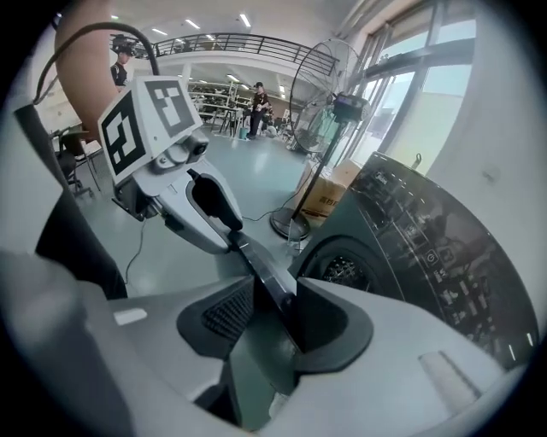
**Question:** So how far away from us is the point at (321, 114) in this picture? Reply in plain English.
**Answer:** It's about 282.9 cm away.

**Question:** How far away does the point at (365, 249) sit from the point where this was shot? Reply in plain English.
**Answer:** About 22.4 cm from the camera.

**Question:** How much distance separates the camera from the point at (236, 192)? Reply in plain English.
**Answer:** 138.8 cm or so.

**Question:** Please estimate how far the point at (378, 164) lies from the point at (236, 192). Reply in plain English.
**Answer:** Straight line: 133.7 cm.

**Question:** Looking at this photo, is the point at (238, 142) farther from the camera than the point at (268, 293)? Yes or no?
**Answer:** yes

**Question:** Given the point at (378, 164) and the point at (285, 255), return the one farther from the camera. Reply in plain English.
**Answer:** Probably the point at (285, 255).

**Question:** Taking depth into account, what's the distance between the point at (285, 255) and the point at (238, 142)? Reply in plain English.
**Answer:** About 314.6 cm.

